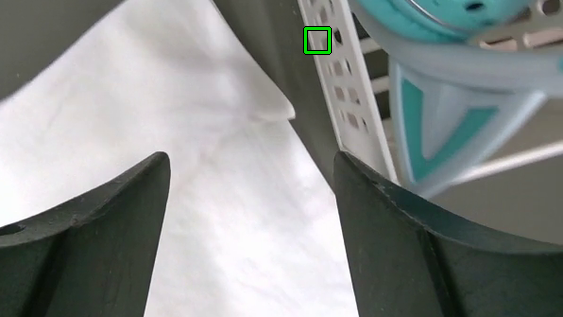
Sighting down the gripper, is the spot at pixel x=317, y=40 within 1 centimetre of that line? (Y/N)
N
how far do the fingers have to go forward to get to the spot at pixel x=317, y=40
6.8 centimetres
